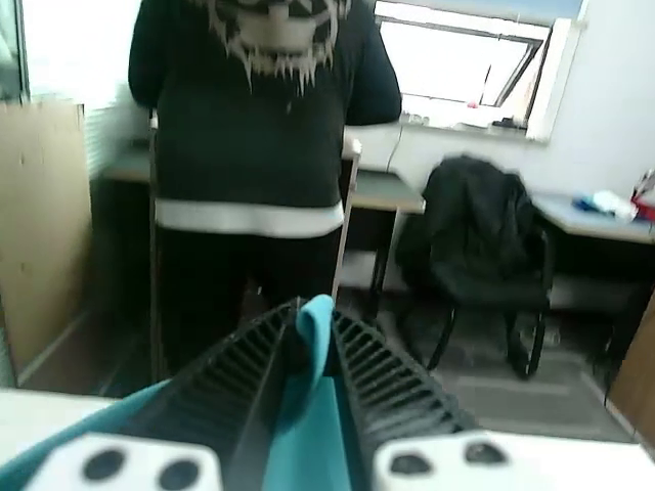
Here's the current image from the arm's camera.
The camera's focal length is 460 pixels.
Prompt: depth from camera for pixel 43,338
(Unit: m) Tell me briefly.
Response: Roughly 1.45 meters.

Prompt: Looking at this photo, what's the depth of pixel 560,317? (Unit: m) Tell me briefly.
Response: Somewhere near 2.19 meters.

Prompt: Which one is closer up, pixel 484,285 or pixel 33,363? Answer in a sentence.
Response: Pixel 33,363 is the nearer one.

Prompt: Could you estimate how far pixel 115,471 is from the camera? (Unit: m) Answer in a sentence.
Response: That's 0.07 meters.

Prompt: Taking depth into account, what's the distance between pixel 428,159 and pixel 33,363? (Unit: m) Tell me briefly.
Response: Estimated: 1.67 meters.

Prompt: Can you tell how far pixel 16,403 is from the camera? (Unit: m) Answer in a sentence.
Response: Pixel 16,403 sits about 0.53 meters away.

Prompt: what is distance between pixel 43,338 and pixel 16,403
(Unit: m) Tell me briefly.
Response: roughly 1.08 meters

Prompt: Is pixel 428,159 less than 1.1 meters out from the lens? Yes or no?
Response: No

